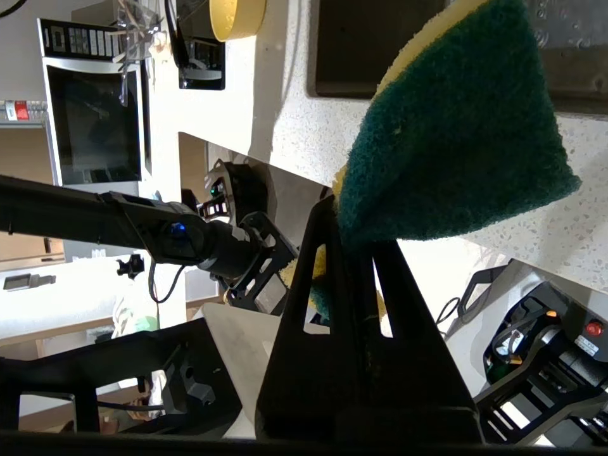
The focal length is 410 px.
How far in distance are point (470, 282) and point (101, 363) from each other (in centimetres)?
99.9

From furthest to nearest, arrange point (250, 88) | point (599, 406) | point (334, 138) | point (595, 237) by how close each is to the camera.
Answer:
point (599, 406) > point (250, 88) > point (334, 138) > point (595, 237)

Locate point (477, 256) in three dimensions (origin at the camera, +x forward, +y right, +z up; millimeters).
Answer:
(1117, 479, -79)

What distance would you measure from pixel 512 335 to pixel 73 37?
4.697 feet

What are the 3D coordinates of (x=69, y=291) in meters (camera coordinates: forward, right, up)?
(3.300, -1.896, -0.510)

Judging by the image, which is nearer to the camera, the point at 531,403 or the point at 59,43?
the point at 531,403

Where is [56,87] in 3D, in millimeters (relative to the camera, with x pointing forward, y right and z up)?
(1209, -737, 419)

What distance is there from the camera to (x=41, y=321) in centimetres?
318.5

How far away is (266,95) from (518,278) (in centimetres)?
72.2

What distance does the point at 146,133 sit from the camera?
1.410m

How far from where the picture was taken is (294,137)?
0.546 metres

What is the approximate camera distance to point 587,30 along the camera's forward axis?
408 millimetres

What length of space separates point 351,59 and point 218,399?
427mm

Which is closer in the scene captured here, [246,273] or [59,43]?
[246,273]

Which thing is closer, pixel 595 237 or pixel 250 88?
pixel 595 237

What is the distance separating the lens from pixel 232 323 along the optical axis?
35.2 cm

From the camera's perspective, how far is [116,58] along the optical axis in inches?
48.00

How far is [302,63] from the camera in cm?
50.5

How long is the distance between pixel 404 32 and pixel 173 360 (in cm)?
48.9

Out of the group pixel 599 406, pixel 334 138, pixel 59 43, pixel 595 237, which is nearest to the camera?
pixel 595 237

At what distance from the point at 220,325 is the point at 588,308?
79.7cm

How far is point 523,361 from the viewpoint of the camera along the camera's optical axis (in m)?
0.911

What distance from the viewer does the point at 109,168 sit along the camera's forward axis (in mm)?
1434
